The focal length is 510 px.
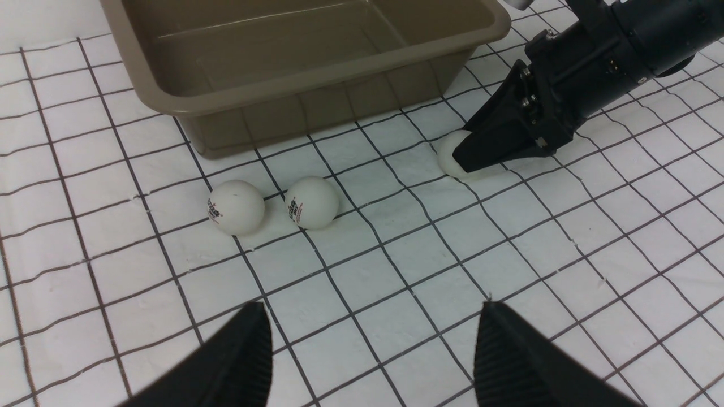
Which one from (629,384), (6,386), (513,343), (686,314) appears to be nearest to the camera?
(513,343)

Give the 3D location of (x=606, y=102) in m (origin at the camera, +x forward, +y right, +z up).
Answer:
(0.349, 0.165, 0.073)

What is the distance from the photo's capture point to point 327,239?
39.2cm

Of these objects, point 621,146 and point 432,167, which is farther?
point 621,146

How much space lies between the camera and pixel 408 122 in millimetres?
481

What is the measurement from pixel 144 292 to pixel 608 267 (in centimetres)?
35.1

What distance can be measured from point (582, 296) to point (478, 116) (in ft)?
0.543

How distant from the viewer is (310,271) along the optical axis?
0.374 meters

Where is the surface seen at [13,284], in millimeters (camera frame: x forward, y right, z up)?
(341, -233, -49)

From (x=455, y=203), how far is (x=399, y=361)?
148 millimetres

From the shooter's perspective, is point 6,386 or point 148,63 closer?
point 6,386

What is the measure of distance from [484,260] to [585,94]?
0.141m

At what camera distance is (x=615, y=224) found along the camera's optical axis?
43.9 centimetres

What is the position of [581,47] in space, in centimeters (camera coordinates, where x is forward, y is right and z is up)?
(33.2, 14.0, 10.6)

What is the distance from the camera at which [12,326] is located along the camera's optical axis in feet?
1.063

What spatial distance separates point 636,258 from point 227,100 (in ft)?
1.125

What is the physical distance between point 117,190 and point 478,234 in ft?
0.937

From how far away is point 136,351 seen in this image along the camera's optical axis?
325mm

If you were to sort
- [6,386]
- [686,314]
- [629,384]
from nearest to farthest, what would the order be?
1. [6,386]
2. [629,384]
3. [686,314]

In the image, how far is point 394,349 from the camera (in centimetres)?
34.8

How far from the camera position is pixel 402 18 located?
540 millimetres

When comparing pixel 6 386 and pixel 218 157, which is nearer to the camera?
pixel 6 386

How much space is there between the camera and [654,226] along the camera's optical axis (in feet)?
1.455
